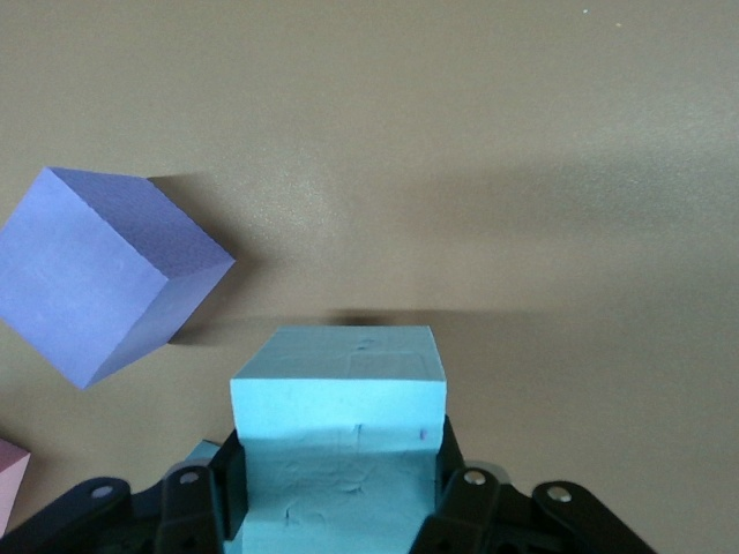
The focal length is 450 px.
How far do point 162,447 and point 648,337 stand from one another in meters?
0.25

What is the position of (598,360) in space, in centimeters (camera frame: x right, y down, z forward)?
(10.5, 3.7, 20.7)

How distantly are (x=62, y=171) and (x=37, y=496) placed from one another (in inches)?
7.91

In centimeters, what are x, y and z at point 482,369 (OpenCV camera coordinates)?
(5.2, 4.2, 21.3)

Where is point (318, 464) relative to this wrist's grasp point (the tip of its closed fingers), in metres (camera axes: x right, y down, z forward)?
(-0.006, -0.009, -0.033)

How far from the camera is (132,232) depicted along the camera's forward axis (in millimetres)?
168

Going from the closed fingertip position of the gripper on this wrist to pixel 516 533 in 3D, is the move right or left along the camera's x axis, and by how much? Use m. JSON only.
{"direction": "right", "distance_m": 0.044}

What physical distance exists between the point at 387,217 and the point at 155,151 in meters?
0.12

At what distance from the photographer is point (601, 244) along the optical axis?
19.8cm

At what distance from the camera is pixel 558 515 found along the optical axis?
0.10m

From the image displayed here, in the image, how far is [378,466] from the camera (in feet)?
0.43

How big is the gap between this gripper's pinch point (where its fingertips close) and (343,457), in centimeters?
3.6

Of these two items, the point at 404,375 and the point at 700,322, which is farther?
the point at 700,322

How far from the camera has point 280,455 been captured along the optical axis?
131 millimetres

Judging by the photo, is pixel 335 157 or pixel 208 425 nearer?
pixel 335 157

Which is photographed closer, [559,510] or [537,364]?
[559,510]

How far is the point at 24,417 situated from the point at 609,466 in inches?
12.16

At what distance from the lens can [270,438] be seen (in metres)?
0.13

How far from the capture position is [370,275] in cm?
21.2

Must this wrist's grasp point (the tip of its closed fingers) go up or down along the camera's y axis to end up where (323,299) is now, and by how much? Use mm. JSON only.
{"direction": "up", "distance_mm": 54}

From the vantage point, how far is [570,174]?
0.639 feet

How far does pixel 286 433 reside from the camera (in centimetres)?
13.0

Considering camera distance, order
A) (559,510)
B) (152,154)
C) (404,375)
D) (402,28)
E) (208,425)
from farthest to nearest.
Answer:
1. (208,425)
2. (152,154)
3. (402,28)
4. (404,375)
5. (559,510)

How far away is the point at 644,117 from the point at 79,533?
23.5cm

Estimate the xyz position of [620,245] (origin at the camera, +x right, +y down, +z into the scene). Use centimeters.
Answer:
(11.0, -1.6, 19.7)

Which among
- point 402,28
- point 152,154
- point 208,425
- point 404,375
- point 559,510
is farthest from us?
point 208,425

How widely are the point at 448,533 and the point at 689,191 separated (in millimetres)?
183
